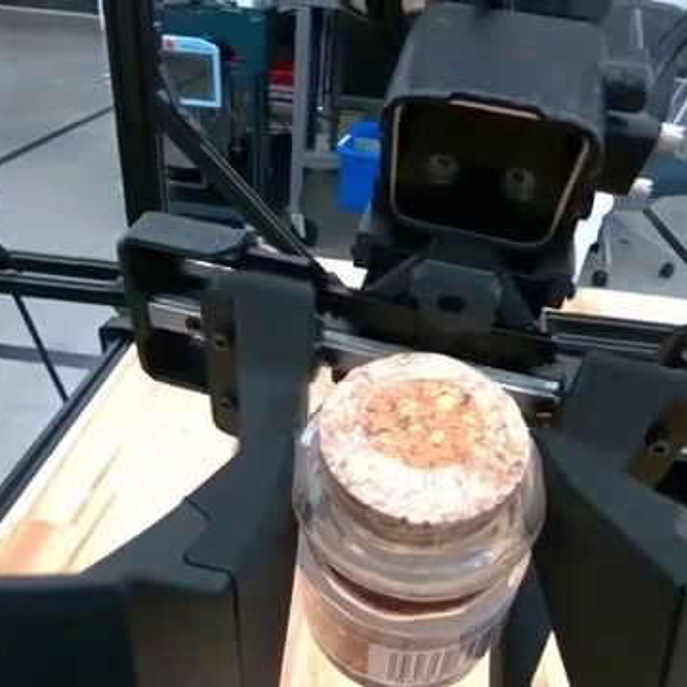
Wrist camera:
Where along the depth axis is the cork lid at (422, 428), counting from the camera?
8.9 centimetres
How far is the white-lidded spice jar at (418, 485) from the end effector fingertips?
2.7 centimetres
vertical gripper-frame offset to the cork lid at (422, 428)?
1.4 centimetres up
